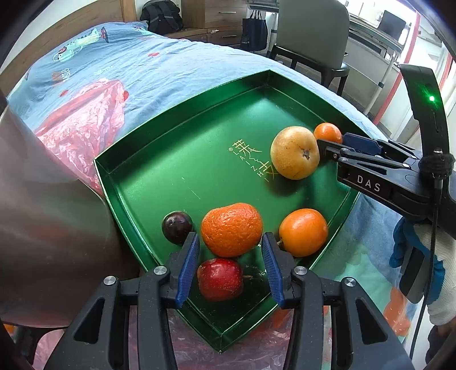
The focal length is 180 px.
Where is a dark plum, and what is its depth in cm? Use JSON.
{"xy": [177, 227], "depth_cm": 13.2}
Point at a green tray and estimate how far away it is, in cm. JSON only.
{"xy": [182, 182], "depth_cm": 17.5}
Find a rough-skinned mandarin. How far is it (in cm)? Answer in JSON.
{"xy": [232, 229], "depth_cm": 11.2}
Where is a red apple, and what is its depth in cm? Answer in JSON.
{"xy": [220, 279], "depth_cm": 10.9}
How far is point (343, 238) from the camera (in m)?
0.150
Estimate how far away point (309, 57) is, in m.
0.661
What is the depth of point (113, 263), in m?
0.104
